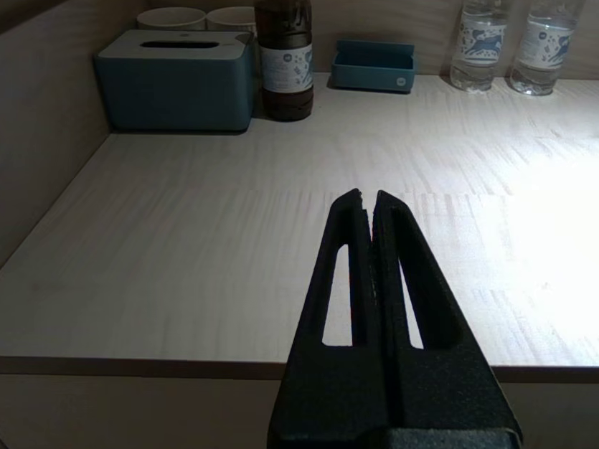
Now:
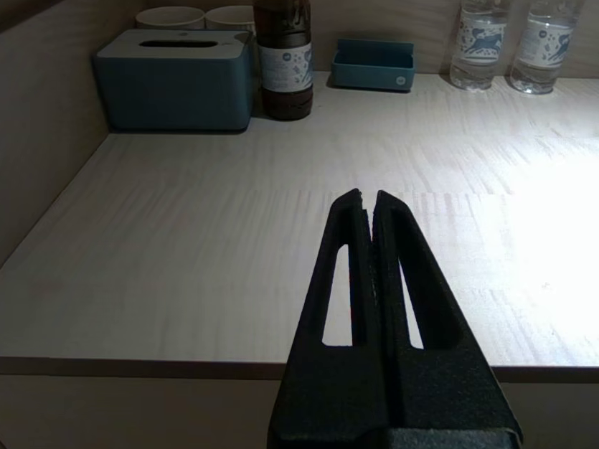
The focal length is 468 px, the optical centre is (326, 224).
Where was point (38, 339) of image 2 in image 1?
[39, 339]
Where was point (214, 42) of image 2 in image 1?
[216, 43]
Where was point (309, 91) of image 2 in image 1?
[310, 92]
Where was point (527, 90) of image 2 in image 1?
[527, 91]
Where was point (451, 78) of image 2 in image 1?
[451, 79]
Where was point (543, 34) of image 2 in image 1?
[543, 35]
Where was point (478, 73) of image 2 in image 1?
[478, 74]
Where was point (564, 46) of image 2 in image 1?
[564, 48]
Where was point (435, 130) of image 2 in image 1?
[435, 131]
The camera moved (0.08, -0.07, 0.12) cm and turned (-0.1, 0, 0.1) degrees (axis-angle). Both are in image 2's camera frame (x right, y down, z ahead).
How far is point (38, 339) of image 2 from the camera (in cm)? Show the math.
Same point in image 1: (39, 339)
Lens distortion: small
Without the rotation = (39, 339) rotated by (0.1, 0, -0.1) degrees = (39, 339)
Shift in x = 39 - 38 = 1 px, too small to triangulate
Depth by eye ≈ 31.9 cm
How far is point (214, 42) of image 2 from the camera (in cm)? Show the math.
Same point in image 1: (216, 43)
Lens distortion: small
Without the rotation = (216, 43) rotated by (0.1, 0, -0.1) degrees = (216, 42)
Shift in x = 216 - 214 = 2 px, too small to triangulate
Depth by eye ≈ 54.8 cm
